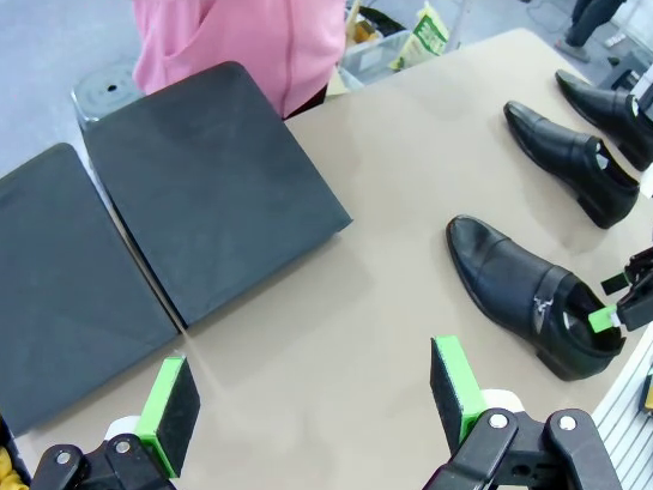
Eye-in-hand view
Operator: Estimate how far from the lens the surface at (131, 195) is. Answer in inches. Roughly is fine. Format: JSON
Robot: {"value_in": 17}
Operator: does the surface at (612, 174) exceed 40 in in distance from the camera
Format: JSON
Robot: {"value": false}
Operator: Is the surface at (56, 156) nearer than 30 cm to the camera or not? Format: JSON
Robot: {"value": false}
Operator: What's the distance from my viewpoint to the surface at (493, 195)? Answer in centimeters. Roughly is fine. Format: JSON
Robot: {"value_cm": 62}
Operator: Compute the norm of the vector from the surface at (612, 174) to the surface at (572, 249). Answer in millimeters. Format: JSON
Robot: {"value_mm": 137}
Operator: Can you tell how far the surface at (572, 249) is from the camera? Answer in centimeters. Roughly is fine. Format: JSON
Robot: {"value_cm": 59}
